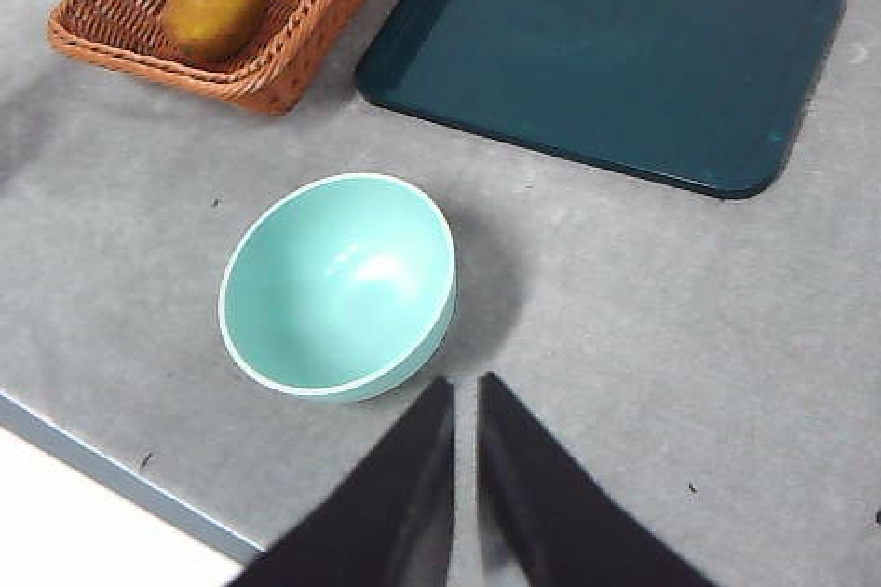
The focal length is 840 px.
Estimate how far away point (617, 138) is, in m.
0.472
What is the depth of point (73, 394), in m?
0.472
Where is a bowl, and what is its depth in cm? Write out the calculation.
Location: (339, 286)
Edge pixels: (220, 287), (457, 287)
Size in the image = 457 − 220 = 237 px
Real size ≈ 11.8 cm
Depth = focal length × real size ÷ size in the image = 840 × 11.8 ÷ 237 = 41.8 cm
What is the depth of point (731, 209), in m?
0.436
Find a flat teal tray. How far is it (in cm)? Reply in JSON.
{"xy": [608, 53], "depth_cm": 50.7}
